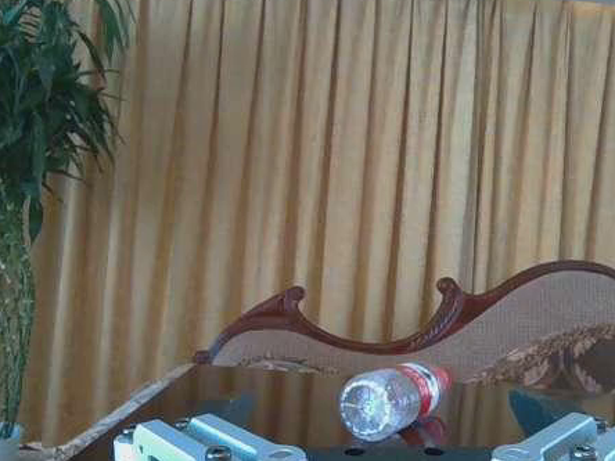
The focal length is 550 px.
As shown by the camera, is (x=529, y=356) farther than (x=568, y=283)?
No

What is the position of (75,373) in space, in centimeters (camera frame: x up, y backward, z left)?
(-64.1, -247.4, 103.2)

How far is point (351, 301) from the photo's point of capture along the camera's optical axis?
2496 millimetres

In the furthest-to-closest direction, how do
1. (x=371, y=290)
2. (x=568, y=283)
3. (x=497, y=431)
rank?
(x=371, y=290) → (x=568, y=283) → (x=497, y=431)

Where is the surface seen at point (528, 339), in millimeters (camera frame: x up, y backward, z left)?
(-390, -1864, -790)

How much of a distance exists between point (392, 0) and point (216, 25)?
822mm

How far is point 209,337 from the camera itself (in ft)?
8.182

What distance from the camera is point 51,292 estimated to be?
2495 millimetres

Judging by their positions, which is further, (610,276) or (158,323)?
(158,323)

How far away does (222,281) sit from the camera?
8.297 feet

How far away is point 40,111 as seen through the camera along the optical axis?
183.4 cm

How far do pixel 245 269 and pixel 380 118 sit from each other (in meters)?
0.937

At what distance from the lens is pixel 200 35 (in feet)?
8.514

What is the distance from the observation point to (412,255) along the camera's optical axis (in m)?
2.485

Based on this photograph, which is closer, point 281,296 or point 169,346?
point 281,296

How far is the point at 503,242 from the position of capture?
255.5 centimetres

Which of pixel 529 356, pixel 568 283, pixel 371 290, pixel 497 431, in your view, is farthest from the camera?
pixel 371 290

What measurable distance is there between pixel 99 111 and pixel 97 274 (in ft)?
2.703

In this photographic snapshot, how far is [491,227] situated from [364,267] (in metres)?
0.632

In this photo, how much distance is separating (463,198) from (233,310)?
1171mm

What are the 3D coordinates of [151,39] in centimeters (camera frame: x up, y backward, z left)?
(85.7, -259.3, 69.6)

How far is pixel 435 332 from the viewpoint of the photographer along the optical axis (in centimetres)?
195.8

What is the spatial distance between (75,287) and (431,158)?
170.9 cm
